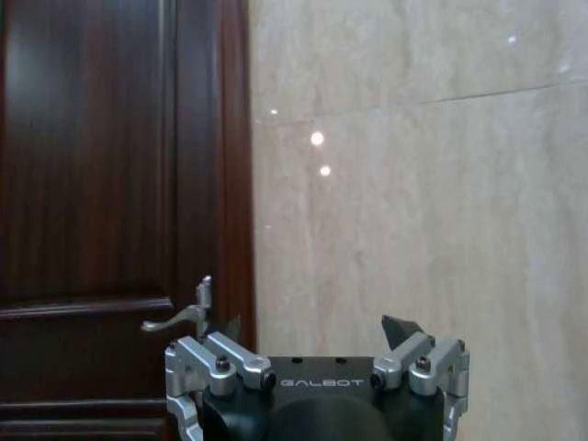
Operator: Let me know the depth of the surface at (133, 384). In inches, please.
Robot: Approx. 22.4 in.
Operator: Tell me the distance from the camera to the surface at (165, 422). In inches, please.
Robot: Approx. 21.8 in.
Operator: What's the distance to the surface at (412, 60) from the camera position? In inches, please.
Robot: Approx. 17.7 in.
Operator: How far off is the surface at (258, 186) from whoever took this picture? In inches, please.
Robot: Approx. 18.4 in.
Operator: Is the surface at (544, 92) located more distant from the camera compared to the surface at (220, 417)? True or false?
Robot: True.
Operator: Roughly how far is the surface at (412, 60) from the surface at (220, 417) in the actual scene? In inches, please.
Robot: Approx. 18.1 in.
Operator: What depth would a depth sensor at the camera report for the surface at (173, 230)? In inches, please.
Robot: Approx. 23.0 in.
